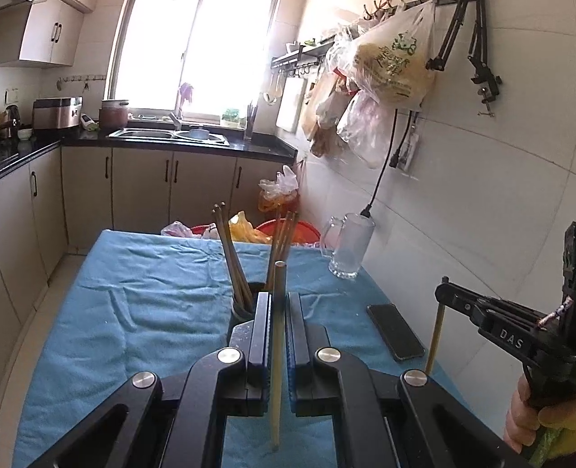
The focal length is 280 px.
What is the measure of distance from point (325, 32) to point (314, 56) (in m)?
0.362

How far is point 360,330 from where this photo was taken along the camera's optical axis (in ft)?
1.734

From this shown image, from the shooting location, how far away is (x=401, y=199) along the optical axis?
782 millimetres

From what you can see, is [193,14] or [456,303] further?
[193,14]

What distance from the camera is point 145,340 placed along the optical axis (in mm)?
376

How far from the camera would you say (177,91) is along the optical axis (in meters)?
1.780

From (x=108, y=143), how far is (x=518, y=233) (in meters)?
1.765

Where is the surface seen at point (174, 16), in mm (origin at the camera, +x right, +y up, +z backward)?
(-836, 1627, -1477)

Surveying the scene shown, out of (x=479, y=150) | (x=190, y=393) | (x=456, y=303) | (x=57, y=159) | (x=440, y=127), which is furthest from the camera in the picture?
(x=57, y=159)

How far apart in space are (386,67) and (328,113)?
47.8 centimetres

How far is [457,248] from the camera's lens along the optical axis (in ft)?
1.909

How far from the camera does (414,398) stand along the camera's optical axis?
0.190 feet

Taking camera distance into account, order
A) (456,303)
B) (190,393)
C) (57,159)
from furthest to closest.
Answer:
1. (57,159)
2. (456,303)
3. (190,393)

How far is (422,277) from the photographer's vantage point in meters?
0.682

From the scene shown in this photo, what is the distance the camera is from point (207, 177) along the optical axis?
1528 mm

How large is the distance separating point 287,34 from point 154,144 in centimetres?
130.0

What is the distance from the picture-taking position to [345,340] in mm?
494

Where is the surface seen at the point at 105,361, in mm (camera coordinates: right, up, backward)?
(-264, -189, -310)

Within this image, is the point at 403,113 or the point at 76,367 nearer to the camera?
the point at 76,367

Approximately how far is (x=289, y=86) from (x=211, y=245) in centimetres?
144.6

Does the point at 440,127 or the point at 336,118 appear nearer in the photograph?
the point at 440,127

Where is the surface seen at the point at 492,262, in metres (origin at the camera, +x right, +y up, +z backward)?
(0.446, -0.065, -0.483)

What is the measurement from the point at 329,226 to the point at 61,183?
5.209 feet
